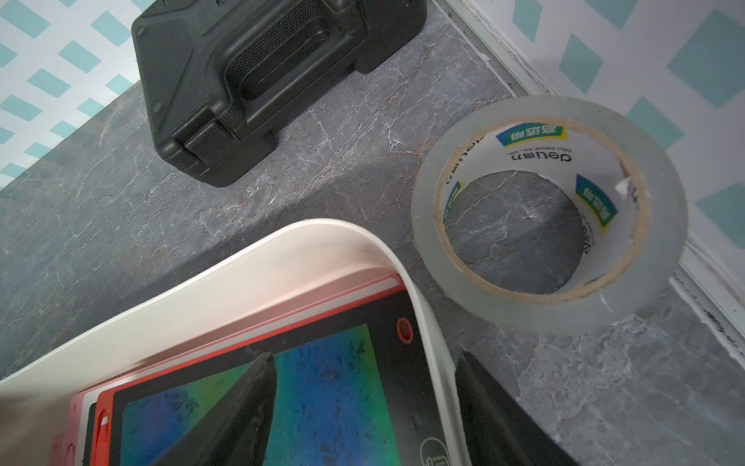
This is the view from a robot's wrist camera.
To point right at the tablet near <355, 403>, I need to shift 7 mm to the left and 57 mm down.
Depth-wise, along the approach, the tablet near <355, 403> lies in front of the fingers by 25 mm.
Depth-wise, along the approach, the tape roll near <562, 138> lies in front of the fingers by 70 mm.
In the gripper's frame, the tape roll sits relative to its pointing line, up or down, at 67 mm up.
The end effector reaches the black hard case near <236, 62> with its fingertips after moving 104 mm to the left, 104 mm up and 172 mm forward.
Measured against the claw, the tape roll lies right.
